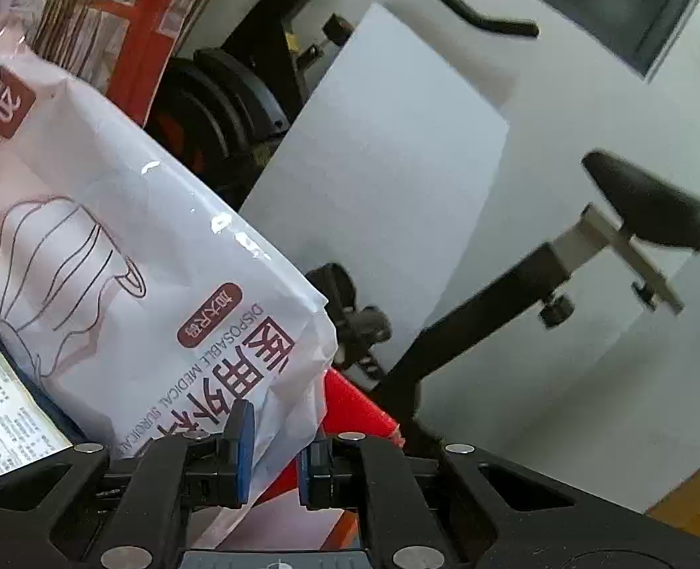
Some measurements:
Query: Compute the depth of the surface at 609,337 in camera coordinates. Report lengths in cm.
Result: About 92cm.
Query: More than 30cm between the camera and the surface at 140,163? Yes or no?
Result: No
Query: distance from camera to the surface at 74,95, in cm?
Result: Estimated at 18cm.
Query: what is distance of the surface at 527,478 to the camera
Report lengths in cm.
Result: Depth: 8cm.
